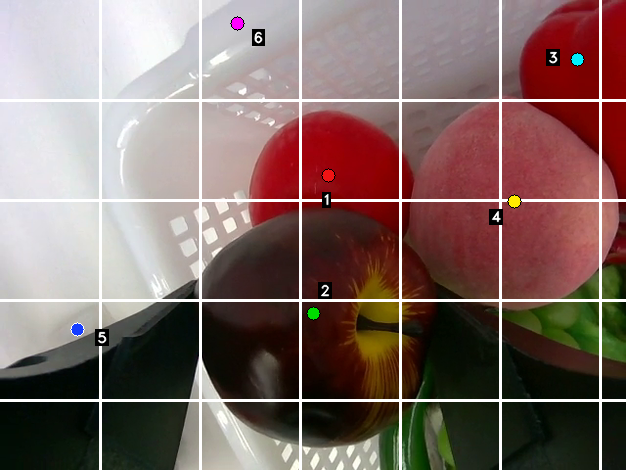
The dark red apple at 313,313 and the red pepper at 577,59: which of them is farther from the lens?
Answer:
red pepper
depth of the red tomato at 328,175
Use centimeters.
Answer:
15.1
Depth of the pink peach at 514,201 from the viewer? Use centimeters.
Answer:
12.0
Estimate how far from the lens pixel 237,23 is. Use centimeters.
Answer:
11.9
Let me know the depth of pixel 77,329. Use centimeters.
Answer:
34.0
